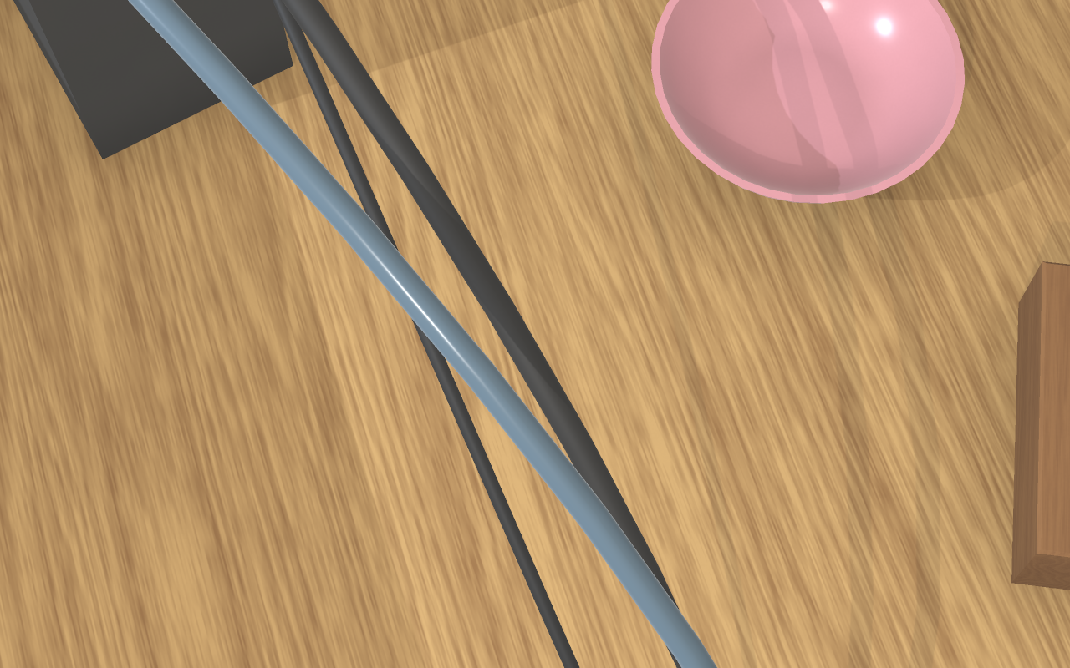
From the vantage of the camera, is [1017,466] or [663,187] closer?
[1017,466]

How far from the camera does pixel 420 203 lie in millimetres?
344

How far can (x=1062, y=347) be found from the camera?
0.60 metres

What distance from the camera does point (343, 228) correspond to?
0.32 meters

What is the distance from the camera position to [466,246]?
345mm

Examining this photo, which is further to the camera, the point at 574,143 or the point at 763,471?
the point at 574,143

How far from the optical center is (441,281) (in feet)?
2.15

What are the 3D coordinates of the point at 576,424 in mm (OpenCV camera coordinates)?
(8, 18, 357)

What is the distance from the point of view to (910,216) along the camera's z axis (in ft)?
2.18

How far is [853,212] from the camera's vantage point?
0.67 metres

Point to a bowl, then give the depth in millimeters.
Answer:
[809,91], 683 millimeters

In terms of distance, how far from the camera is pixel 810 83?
684 mm

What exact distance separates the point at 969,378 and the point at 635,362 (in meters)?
0.12

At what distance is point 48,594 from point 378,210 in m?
0.27

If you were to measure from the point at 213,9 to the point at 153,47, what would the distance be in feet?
0.08

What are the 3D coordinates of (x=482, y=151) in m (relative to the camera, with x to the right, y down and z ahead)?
(-0.019, -0.068, 0.678)

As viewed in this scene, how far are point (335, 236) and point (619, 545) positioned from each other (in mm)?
350
